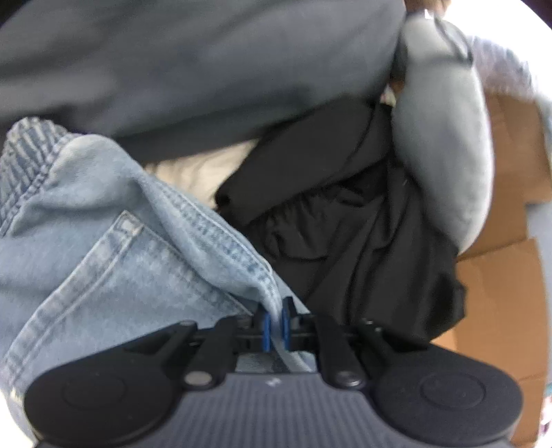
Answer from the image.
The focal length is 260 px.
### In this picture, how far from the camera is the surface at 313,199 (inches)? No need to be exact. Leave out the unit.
7

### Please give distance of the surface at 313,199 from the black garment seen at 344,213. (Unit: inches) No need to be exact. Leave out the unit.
1

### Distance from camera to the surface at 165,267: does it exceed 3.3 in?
Yes.

